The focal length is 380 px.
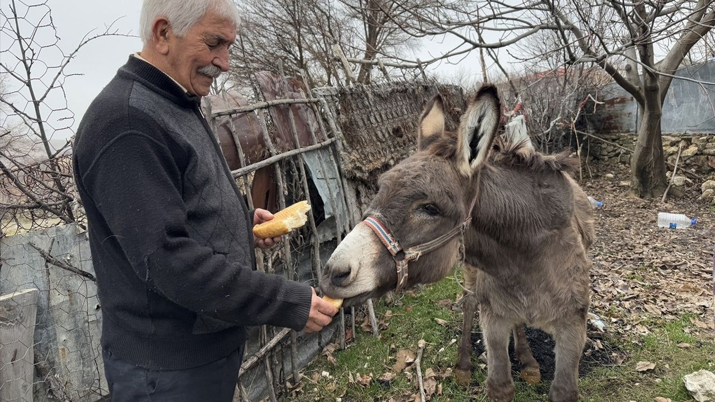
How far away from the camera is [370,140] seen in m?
4.93

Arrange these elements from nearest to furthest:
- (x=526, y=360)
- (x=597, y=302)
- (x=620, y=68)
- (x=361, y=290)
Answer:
(x=361, y=290), (x=526, y=360), (x=597, y=302), (x=620, y=68)

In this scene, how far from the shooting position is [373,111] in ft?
16.9

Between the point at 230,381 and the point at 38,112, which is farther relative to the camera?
the point at 38,112

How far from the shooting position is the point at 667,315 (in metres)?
4.27

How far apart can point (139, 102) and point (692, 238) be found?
818 centimetres

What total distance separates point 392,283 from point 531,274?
1.14 m

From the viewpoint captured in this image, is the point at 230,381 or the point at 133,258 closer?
the point at 133,258

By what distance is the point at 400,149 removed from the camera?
5.44 metres

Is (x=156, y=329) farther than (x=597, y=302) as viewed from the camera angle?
No

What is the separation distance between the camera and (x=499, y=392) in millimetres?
2844

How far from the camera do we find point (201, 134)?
162 cm

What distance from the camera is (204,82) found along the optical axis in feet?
5.35

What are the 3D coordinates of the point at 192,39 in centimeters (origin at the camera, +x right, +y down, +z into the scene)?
(-64, -63, 148)

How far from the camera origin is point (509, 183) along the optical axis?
224 cm

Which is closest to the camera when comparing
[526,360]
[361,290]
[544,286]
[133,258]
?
[133,258]

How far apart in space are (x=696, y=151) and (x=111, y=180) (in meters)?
12.1

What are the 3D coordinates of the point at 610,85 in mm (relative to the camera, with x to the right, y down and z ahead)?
(7619, -3494, 11445)

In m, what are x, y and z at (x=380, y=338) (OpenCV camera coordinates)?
(0.27, 1.62, 4.46)

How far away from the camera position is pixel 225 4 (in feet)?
4.98

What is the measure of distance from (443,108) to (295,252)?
2414 millimetres

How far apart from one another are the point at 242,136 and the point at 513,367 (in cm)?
351

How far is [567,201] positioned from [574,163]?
250 millimetres
